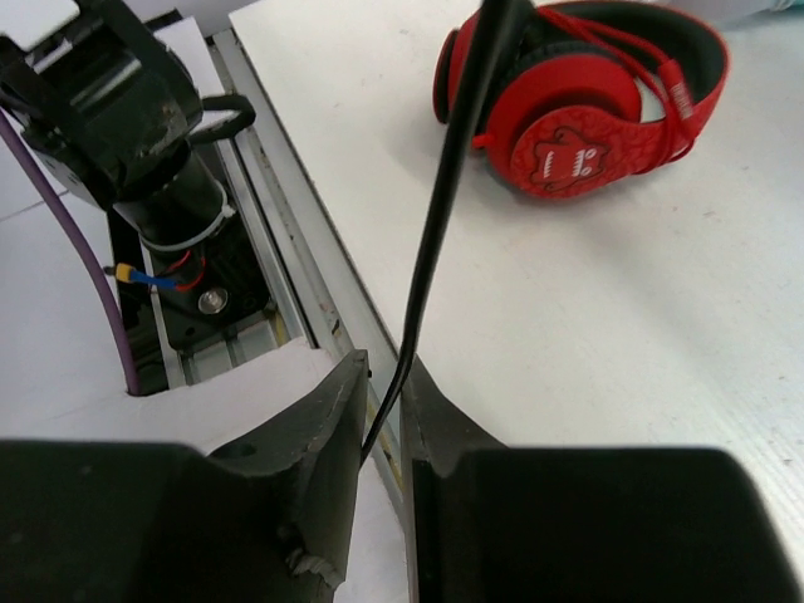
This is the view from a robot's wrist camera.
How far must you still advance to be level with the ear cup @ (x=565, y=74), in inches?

6.8 inches.

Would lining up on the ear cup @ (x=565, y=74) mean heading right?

yep

